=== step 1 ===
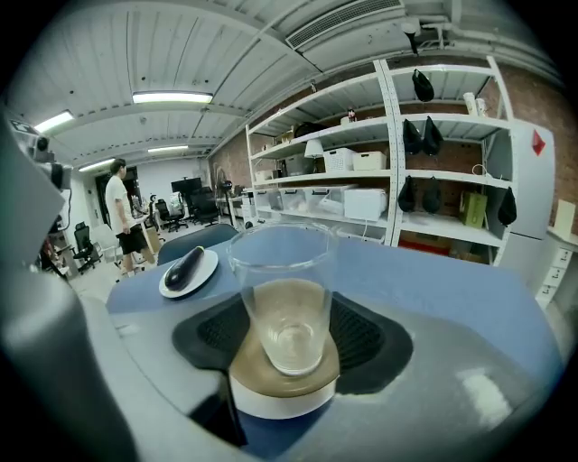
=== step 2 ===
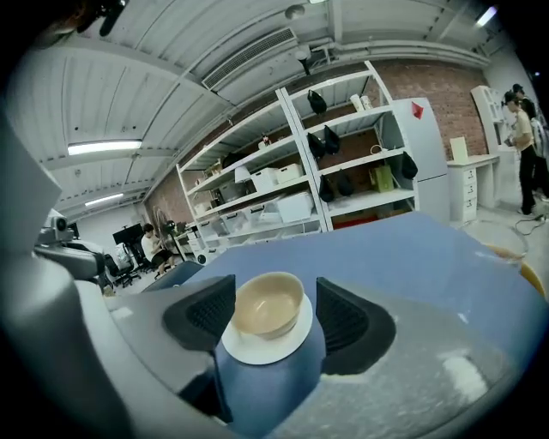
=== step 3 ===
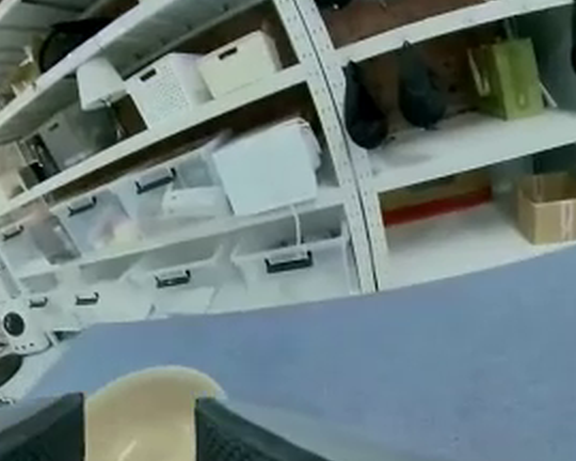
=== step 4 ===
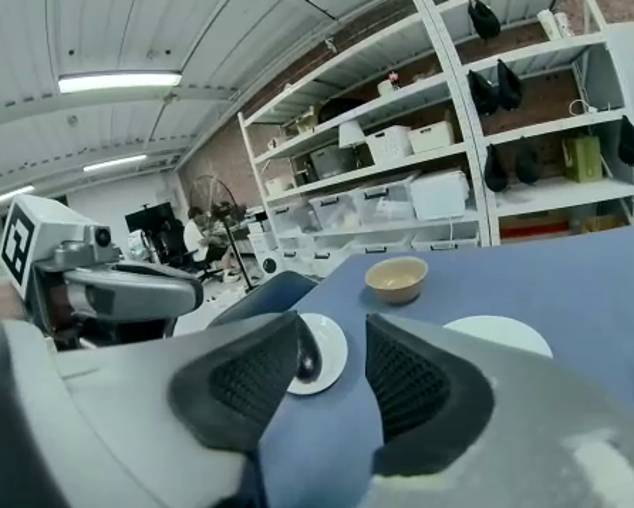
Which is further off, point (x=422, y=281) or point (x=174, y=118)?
Point (x=174, y=118).
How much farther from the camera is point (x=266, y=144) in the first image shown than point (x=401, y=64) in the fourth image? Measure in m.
0.53 m.
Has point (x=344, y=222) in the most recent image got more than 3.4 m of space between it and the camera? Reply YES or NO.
NO.
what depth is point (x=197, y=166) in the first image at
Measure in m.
About 4.75 m.
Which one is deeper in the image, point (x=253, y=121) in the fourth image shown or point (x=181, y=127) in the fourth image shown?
Point (x=181, y=127) in the fourth image shown.
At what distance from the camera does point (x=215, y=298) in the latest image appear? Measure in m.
About 2.68 m.
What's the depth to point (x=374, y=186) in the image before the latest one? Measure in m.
About 1.15 m.
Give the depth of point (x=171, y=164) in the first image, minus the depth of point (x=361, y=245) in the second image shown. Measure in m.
3.69 m.
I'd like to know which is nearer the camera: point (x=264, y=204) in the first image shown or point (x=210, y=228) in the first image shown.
Point (x=210, y=228) in the first image shown.
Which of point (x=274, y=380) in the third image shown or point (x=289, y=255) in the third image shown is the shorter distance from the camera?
Point (x=274, y=380) in the third image shown.
